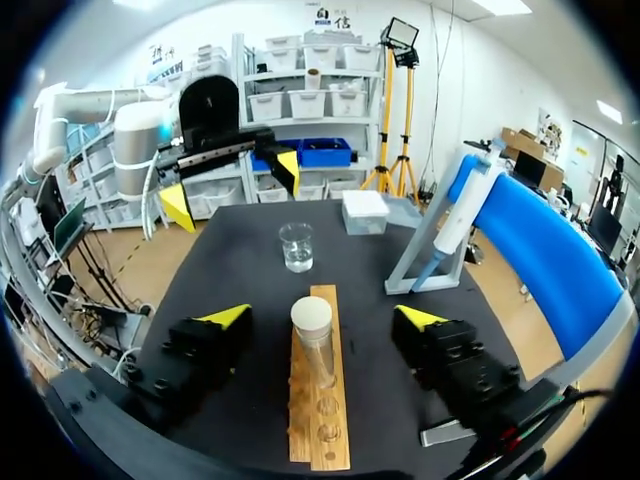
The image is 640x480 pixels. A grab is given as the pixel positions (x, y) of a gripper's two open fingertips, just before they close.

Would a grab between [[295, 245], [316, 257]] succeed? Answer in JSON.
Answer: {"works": true}

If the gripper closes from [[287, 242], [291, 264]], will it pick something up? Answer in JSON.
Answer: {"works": true}

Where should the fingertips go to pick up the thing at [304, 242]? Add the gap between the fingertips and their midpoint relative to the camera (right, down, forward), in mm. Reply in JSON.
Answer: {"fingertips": [[277, 255], [319, 249]], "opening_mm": 84, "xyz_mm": [-50, 35, 403]}

